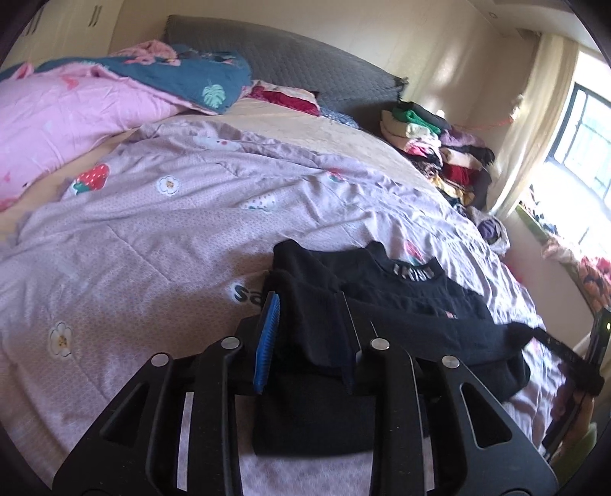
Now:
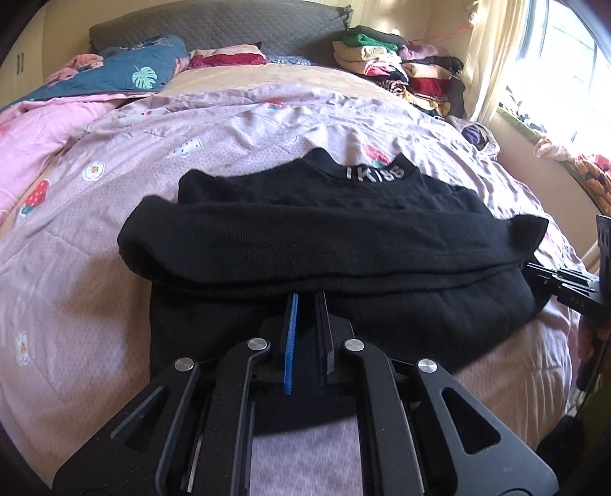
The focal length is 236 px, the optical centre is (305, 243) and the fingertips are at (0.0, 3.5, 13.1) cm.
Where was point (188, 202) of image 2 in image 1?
[286, 270]
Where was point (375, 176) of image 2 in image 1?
[414, 275]
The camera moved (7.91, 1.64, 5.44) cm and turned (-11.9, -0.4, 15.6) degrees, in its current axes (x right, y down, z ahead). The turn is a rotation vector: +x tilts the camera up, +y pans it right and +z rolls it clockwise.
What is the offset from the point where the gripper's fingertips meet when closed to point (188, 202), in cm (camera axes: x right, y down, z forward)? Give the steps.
In image 1: (286, 270)
Lens distortion: too large to triangulate
Depth by eye: about 17.3 cm
Right of the camera: about -9.4 cm
Down from the camera: about -3.4 cm
From the fingertips = (right, down, depth) - fingertips = (-9.4, -3.4, 17.3) - (0.0, 3.5, 13.1) = (-9.4, -6.9, 4.2) cm
Would closing now pinch that exact spot? no
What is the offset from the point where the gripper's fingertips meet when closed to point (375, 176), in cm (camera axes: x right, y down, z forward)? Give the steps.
In image 1: (414, 275)
Lens distortion: too large to triangulate
Depth by eye: about 26.6 cm
Right of the camera: about 8.5 cm
Down from the camera: about -8.0 cm
From the fingertips = (right, down, depth) - fingertips = (8.5, -8.0, 26.6) - (0.0, 3.5, 13.1) = (8.5, -11.5, 13.5) cm
Would closing now pinch that exact spot? no
